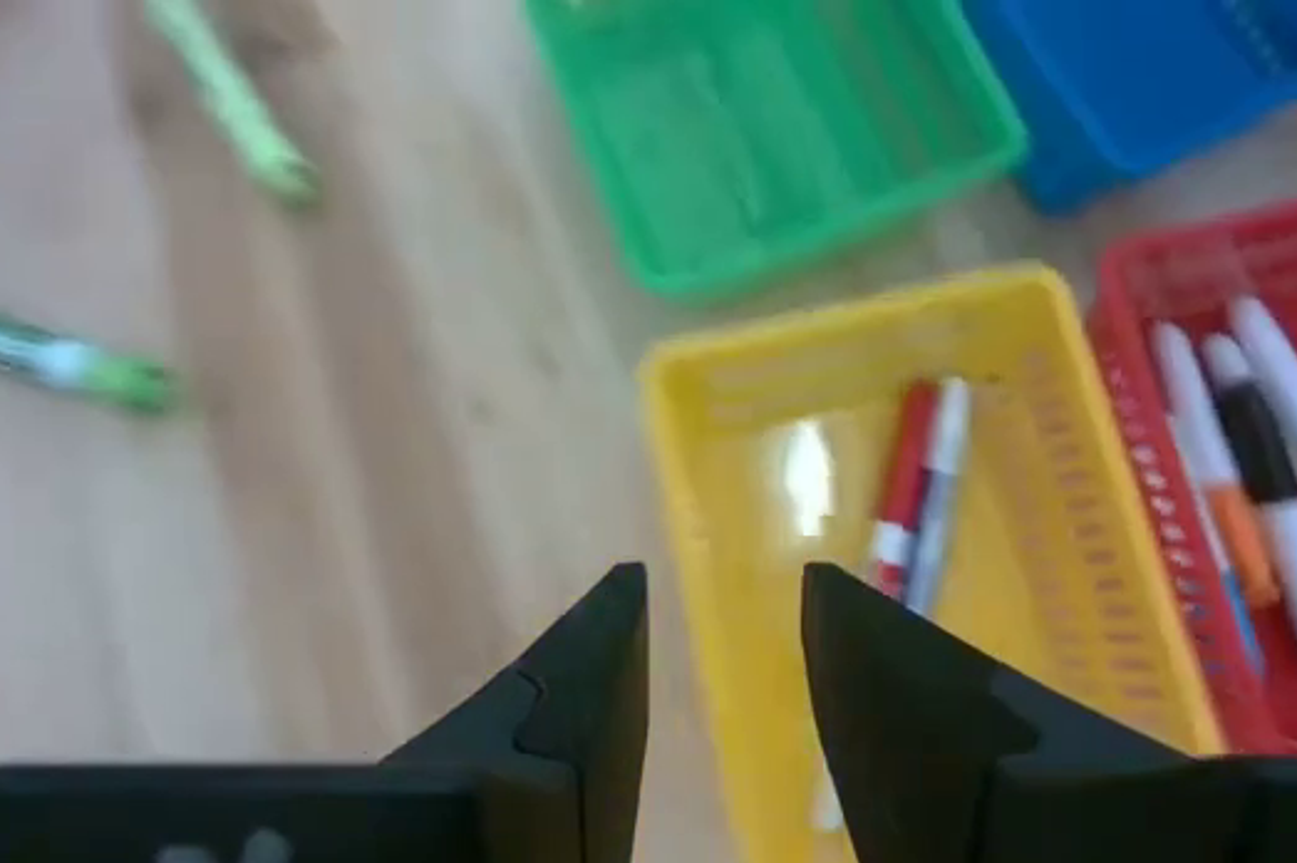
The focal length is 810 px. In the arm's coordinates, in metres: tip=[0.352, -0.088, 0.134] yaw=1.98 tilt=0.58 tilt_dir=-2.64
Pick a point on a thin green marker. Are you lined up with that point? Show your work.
Thin green marker: at (274, 159)
Spot straight below the gripper: (713, 608)
Gap right in the image ≈ -0.149 m
Gap up in the image ≈ 0.153 m
Image right, in the arm's axes = (cos(yaw), sin(yaw)) = (cos(1.98), sin(1.98)) = (-0.398, 0.917)
Image up, in the arm's axes = (-sin(yaw), cos(yaw)) = (-0.917, -0.398)
Move = gap right × image right + gap up × image up = -0.149 × (-0.398, 0.917) + 0.153 × (-0.917, -0.398) = (-0.081, -0.198) m
New position = tip + move = (0.352, -0.088) + (-0.081, -0.198) = (0.271, -0.286) m
Length of the move = √((-0.081)² + (-0.198)²) = 0.214 m
Lined up (within 0.02 m)? 0.214 ≥ 0.02, so no
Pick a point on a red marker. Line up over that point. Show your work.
Red marker: at (906, 482)
Spot straight below the gripper: (713, 608)
Gap right in the image ≈ 0.059 m
Gap up in the image ≈ 0.039 m
Image right, in the arm's axes = (cos(yaw), sin(yaw)) = (cos(1.98), sin(1.98)) = (-0.398, 0.917)
Image up, in the arm's axes = (-sin(yaw), cos(yaw)) = (-0.917, -0.398)
Move = gap right × image right + gap up × image up = 0.059 × (-0.398, 0.917) + 0.039 × (-0.917, -0.398) = (-0.059, 0.039) m
New position = tip + move = (0.352, -0.088) + (-0.059, 0.039) = (0.293, -0.049) m
Length of the move = √((-0.059)² + 0.039²) = 0.071 m
Lined up before the move (within 0.02 m)? 0.071 ≥ 0.02, so no
